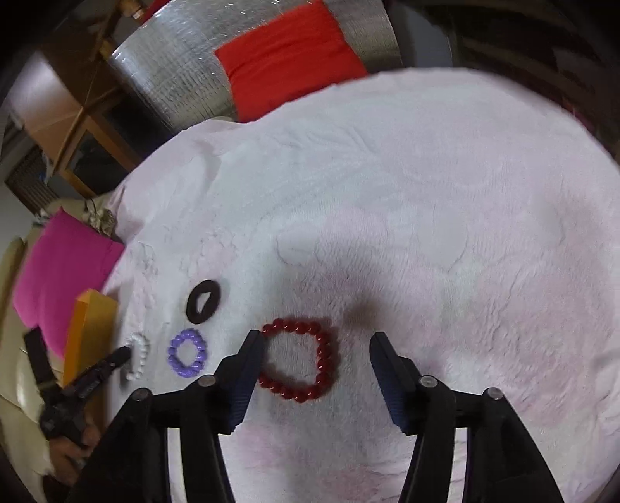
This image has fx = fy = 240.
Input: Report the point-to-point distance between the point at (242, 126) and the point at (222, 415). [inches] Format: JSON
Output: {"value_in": 23.2}
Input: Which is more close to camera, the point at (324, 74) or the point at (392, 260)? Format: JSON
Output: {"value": "point at (392, 260)"}
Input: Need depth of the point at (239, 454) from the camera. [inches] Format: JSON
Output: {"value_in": 5.2}
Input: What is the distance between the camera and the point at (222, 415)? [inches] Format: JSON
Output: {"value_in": 2.7}
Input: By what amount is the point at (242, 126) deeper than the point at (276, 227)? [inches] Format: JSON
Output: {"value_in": 10.1}
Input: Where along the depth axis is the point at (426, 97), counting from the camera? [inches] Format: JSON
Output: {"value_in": 10.1}
